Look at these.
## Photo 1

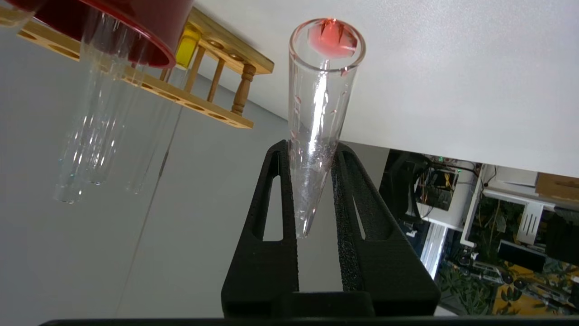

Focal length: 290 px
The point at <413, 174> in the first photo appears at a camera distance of 281.2 cm.
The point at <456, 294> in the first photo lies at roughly 319.2 cm from the camera.
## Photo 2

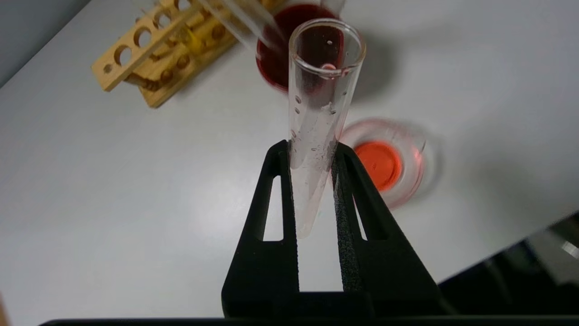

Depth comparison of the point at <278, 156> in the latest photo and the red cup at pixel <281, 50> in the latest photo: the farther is the red cup at pixel <281, 50> in the latest photo.
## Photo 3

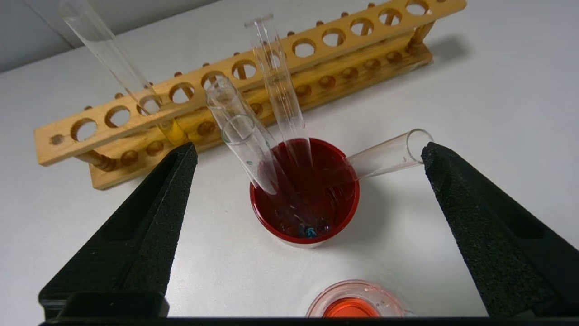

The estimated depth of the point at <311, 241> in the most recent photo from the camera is 20.6 cm.
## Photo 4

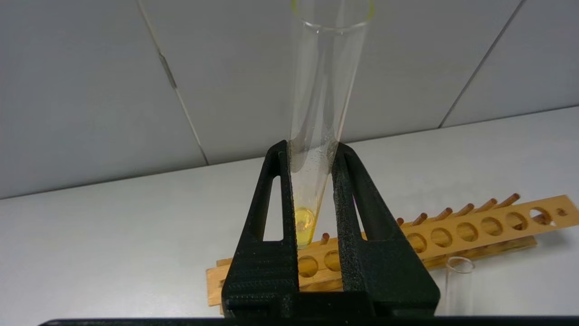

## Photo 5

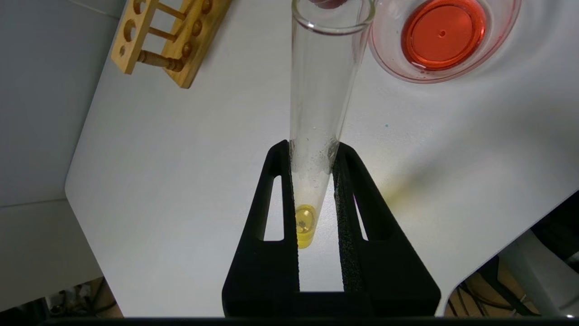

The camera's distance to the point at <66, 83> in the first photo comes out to 40.4 cm.
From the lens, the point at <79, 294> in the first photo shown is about 46.8 cm away.
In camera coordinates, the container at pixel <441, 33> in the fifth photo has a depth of 22.3 cm.
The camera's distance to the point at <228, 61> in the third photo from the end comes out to 26.6 cm.
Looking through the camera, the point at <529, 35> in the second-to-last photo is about 38.1 cm away.
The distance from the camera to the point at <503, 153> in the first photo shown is 43.2 cm.
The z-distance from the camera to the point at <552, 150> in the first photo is 35.7 cm.
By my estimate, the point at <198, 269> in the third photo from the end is 28.8 cm from the camera.
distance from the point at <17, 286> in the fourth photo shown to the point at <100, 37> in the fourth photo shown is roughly 34.6 cm
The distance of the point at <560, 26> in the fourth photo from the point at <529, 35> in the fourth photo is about 3.8 cm.
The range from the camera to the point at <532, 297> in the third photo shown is 6.8 cm.
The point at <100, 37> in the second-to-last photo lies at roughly 28.5 cm from the camera.
